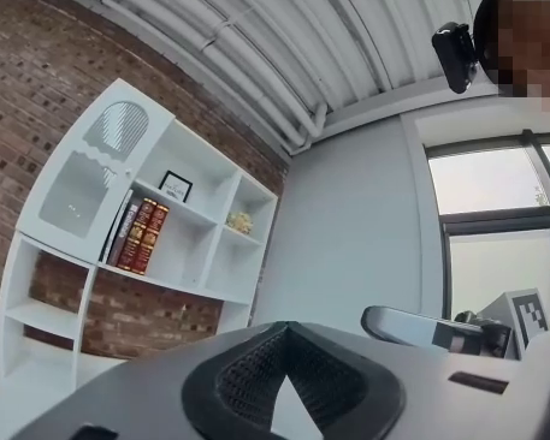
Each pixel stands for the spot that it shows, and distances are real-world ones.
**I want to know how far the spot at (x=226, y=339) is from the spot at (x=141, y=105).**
888mm

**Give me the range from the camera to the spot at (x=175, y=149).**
863mm

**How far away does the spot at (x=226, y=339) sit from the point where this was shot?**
82mm

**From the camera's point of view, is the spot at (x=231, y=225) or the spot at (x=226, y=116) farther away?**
The spot at (x=226, y=116)

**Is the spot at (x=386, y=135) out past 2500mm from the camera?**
No

